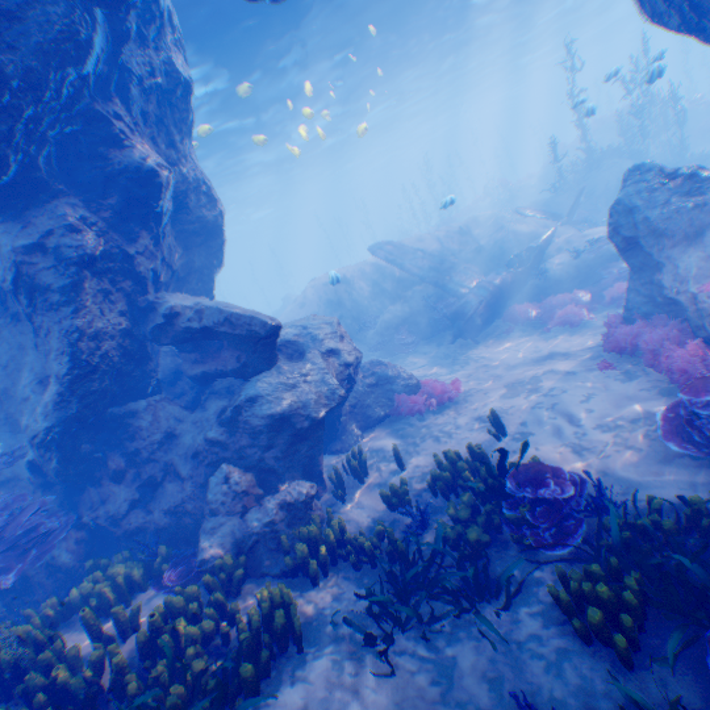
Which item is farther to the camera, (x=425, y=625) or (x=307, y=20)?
(x=307, y=20)

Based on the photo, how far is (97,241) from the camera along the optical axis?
8.09 m

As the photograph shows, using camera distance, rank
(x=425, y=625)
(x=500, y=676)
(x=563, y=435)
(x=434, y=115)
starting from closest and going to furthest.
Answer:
(x=500, y=676), (x=425, y=625), (x=563, y=435), (x=434, y=115)

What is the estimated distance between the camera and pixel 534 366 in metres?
11.6

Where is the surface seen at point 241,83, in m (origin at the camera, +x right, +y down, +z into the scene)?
(-5.14, -12.22, 19.23)

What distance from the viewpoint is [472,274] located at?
19.2 meters

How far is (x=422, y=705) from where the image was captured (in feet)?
14.7

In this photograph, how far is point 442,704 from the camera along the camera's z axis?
4.45 meters

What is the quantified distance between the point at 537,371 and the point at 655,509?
230 inches

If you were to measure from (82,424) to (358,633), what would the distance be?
661 cm

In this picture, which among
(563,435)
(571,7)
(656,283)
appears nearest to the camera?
(563,435)

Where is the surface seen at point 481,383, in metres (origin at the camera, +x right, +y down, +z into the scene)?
(3.56, 0.81, 11.83)

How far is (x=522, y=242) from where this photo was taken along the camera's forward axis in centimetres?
1913

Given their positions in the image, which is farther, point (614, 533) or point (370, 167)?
point (370, 167)

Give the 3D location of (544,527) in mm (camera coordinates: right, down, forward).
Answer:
(2700, 2467, 5950)

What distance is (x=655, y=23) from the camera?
27.8ft

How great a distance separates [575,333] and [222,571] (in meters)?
11.9

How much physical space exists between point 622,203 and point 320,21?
48.3ft

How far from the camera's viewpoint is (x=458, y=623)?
17.6ft

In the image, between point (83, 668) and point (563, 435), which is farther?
point (563, 435)

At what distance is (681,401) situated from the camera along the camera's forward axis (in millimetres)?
6643

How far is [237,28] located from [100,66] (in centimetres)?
955

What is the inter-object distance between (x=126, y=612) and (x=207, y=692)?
278cm
